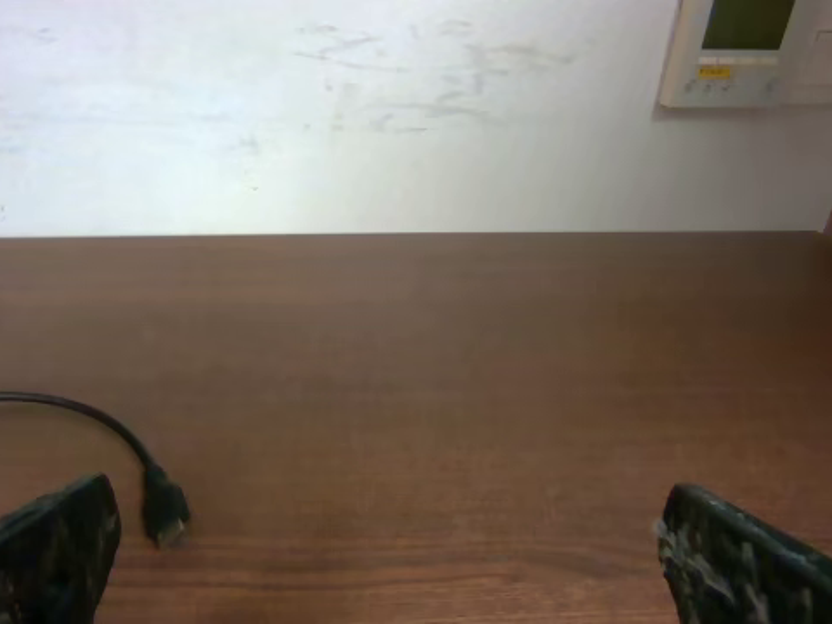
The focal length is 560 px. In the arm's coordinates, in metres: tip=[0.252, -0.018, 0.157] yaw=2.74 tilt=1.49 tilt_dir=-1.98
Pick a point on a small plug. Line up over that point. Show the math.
Small plug: at (163, 496)
Going straight down, the gripper lands: below the image
Offset right in the image ≈ -0.118 m
Offset up in the image ≈ 0.141 m
Image right, in the arm's axes = (cos(yaw), sin(yaw)) = (cos(2.74), sin(2.74)) = (-0.920, 0.391)
Image up, in the arm's axes = (-sin(yaw), cos(yaw)) = (-0.391, -0.920)
Move = offset right * image right + offset up * image up = -0.118 * (-0.920, 0.391) + 0.141 * (-0.391, -0.920) = (0.053, -0.176) m
Goal = tip + move = (0.252, -0.018) + (0.053, -0.176) = (0.305, -0.194) m
Distance to move = sqrt(0.053^2 + (-0.176)^2) = 0.184 m
Already lined up (within 0.02 m)? 0.184 >= 0.02, so no
